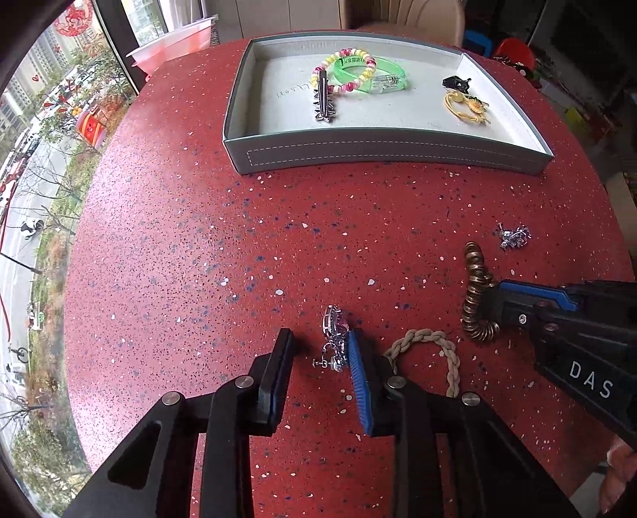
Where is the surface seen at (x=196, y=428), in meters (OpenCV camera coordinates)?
(-0.043, 0.053, 0.064)

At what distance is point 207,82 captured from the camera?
205mm

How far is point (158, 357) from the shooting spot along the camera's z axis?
4.77 inches

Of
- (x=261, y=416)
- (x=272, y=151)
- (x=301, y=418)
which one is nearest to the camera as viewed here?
(x=261, y=416)

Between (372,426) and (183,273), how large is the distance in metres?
0.134

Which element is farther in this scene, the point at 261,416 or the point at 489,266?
the point at 489,266

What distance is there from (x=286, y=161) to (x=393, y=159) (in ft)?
0.249

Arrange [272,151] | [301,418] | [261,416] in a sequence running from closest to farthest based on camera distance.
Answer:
[261,416] → [301,418] → [272,151]

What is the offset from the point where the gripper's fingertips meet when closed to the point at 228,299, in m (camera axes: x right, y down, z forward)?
(-0.052, -0.019, 0.002)

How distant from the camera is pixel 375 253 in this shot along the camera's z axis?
0.462ft

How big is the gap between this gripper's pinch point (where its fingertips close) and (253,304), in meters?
0.041

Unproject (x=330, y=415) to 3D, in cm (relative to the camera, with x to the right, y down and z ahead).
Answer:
(0.5, 7.6, 11.5)

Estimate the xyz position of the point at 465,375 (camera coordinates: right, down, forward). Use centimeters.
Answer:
(8.6, 6.1, 12.0)

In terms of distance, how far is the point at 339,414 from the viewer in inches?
4.53

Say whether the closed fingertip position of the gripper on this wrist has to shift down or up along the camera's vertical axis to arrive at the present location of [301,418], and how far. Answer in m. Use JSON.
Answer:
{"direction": "down", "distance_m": 0.043}

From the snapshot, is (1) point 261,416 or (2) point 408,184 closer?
(1) point 261,416

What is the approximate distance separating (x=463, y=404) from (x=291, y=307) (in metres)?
0.097

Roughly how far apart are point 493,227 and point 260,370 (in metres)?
0.178

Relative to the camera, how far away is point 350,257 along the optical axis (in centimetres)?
14.0

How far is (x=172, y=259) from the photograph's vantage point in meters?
0.139

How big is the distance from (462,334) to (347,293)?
7.5cm

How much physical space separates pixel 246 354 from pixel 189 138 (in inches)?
7.38

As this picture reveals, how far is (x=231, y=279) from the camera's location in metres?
0.136

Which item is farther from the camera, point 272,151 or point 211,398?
point 272,151

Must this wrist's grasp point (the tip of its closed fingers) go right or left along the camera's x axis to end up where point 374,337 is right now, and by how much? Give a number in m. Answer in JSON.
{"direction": "right", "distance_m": 0.029}

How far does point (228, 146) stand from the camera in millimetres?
126

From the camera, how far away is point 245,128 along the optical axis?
0.166m
